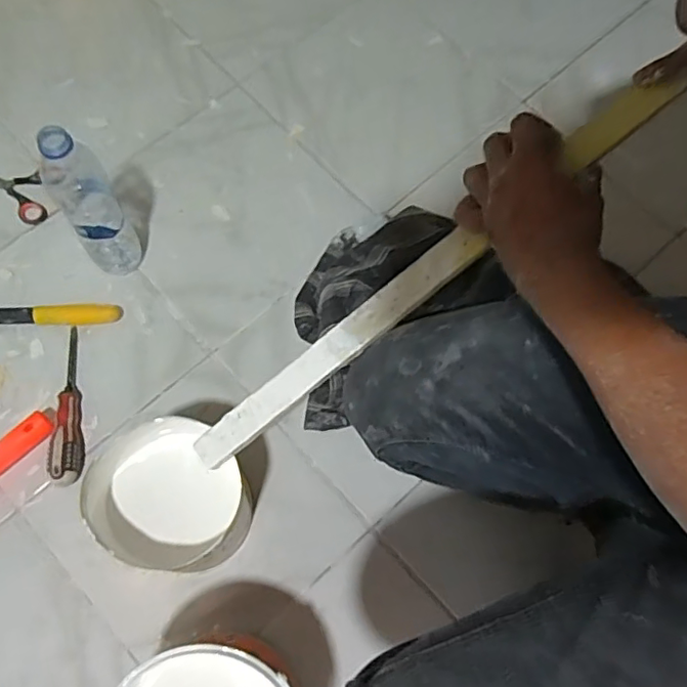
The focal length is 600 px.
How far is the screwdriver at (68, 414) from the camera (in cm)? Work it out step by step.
Edge pixels: (77, 327), (55, 483)
Real span across the view ≈ 19.0 cm
Span in pixels = √((77 − 55)² + (483 − 327)²) = 158 px
Distance from the camera = focal length × real span / span in pixels = 600 × 19.0 / 158 = 72.2 cm
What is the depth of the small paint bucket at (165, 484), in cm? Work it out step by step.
Edge pixels: (80, 496), (249, 496)
Real span across the view ≈ 18.3 cm
Span in pixels = 249 − 80 = 169 px
Distance from the camera = focal length × real span / span in pixels = 600 × 18.3 / 169 = 65.0 cm
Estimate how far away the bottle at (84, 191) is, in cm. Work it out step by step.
Edge pixels: (42, 128), (134, 271)
Real span across the view ≈ 19.5 cm
Span in pixels = √((134 − 42)² + (271 − 128)²) = 170 px
Distance from the camera = focal length × real span / span in pixels = 600 × 19.5 / 170 = 68.8 cm
